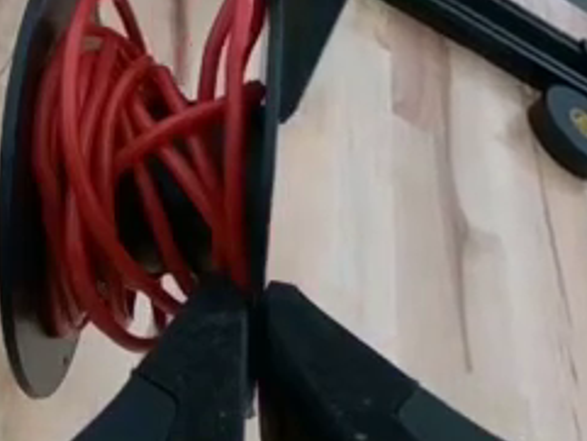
Say how far the point at (339, 427) is from the point at (463, 281). Round it. Answer in a sentence. Taking depth into account, the point at (339, 427) and the point at (463, 281) are 16in apart.
Need depth of the point at (142, 254) from the camera. Round it. Answer in a sentence. The distance from the camera to the point at (142, 254) comes out to 5in.
What distance is the point at (473, 373) from the camera at? Round it. Answer in a sentence. The distance between the lens and the point at (473, 373) is 17in.
What is the depth value of the point at (339, 427)? Round it. Answer in a sentence. The z-distance from the camera to the point at (339, 427) is 3in.
